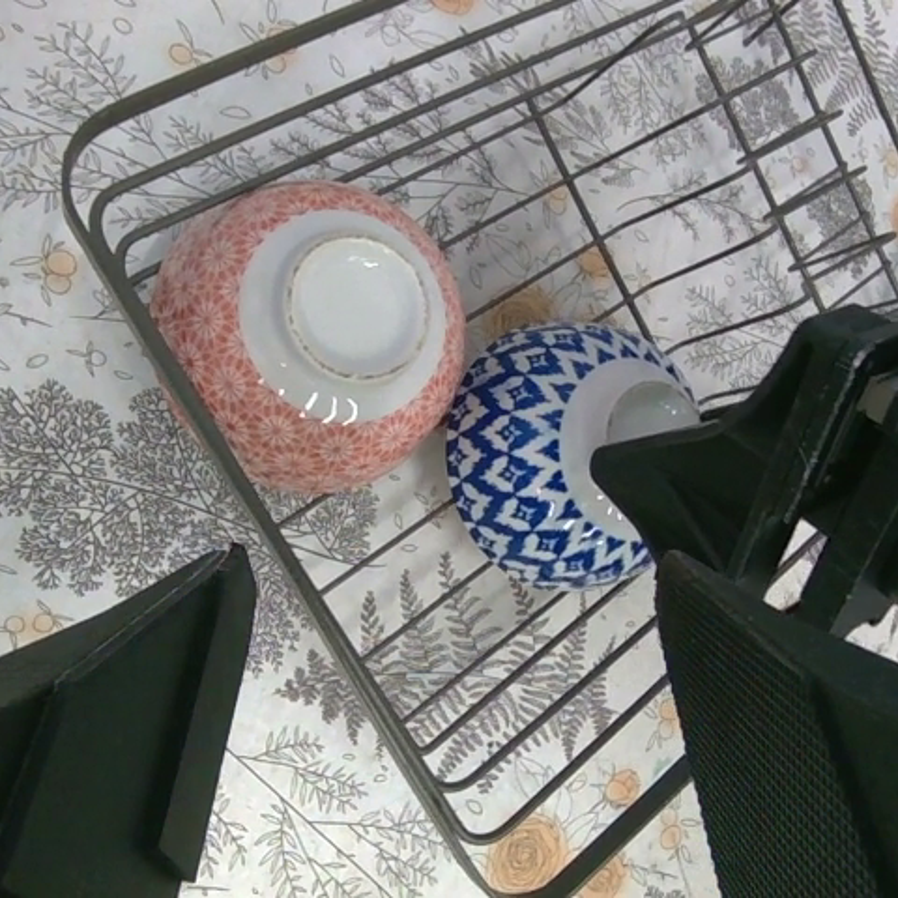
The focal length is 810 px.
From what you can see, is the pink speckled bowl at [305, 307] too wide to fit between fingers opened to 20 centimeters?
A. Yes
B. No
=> B
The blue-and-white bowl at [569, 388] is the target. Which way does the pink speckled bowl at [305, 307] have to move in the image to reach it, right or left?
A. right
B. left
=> A
